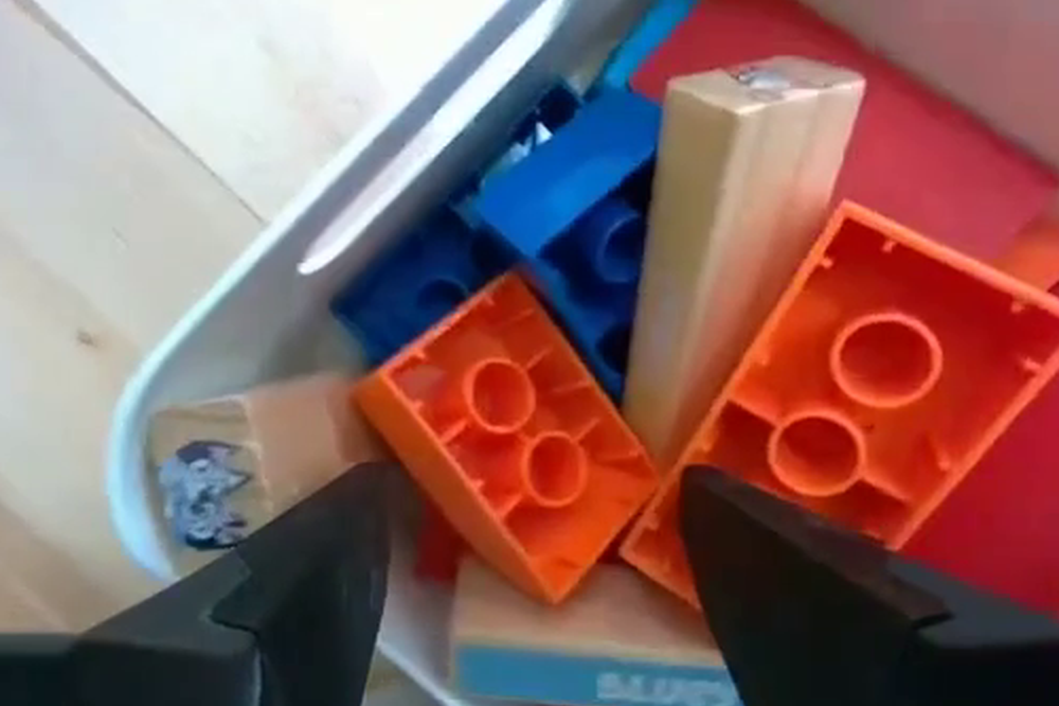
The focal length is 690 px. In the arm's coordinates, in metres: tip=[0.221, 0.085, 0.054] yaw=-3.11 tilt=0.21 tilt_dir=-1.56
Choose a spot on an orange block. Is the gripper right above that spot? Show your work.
Orange block: at (490, 410)
Spot straight below the gripper: (543, 479)
Error right in the picture ≈ -0.009 m
Error up in the picture ≈ 0.010 m
Picture right, in the arm's axes = (cos(yaw), sin(yaw)) = (cos(-3.11), sin(-3.11)) = (-1.000, -0.032)
Picture up, in the arm's axes = (-sin(yaw), cos(yaw)) = (0.032, -1.000)
Move = error right × picture right + error up × picture up = -0.009 × (-1.000, -0.032) + 0.010 × (0.032, -1.000) = (0.009, -0.010) m
Goal = tip + move = (0.221, 0.085) + (0.009, -0.010) = (0.230, 0.075) m
Distance to move = √(0.009² + (-0.010)²) = 0.013 m
Lined up (within 0.02 m)? 0.013 < 0.02, so yes
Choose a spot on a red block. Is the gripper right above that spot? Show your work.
Red block: at (937, 170)
Spot straight below the gripper: (543, 479)
Error right in the picture ≈ 0.066 m
Error up in the picture ≈ 0.050 m
Picture right, in the arm's axes = (cos(yaw), sin(yaw)) = (cos(-3.11), sin(-3.11)) = (-1.000, -0.032)
Picture up, in the arm's axes = (-sin(yaw), cos(yaw)) = (0.032, -1.000)
Move = error right × picture right + error up × picture up = 0.066 × (-1.000, -0.032) + 0.050 × (0.032, -1.000) = (-0.064, -0.052) m
Goal = tip + move = (0.221, 0.085) + (-0.064, -0.052) = (0.157, 0.033) m
Distance to move = √((-0.064)² + (-0.052)²) = 0.082 m
Lined up (within 0.02 m)? 0.082 ≥ 0.02, so no
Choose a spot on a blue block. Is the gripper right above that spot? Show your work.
Blue block: at (437, 266)
Spot straight below the gripper: (543, 479)
Error right in the picture ≈ -0.018 m
Error up in the picture ≈ 0.035 m
Picture right, in the arm's axes = (cos(yaw), sin(yaw)) = (cos(-3.11), sin(-3.11)) = (-1.000, -0.032)
Picture up, in the arm's axes = (-sin(yaw), cos(yaw)) = (0.032, -1.000)
Move = error right × picture right + error up × picture up = -0.018 × (-1.000, -0.032) + 0.035 × (0.032, -1.000) = (0.019, -0.034) m
Goal = tip + move = (0.221, 0.085) + (0.019, -0.034) = (0.240, 0.051) m
Distance to move = √(0.019² + (-0.034)²) = 0.039 m
Lined up (within 0.02 m)? 0.039 ≥ 0.02, so no
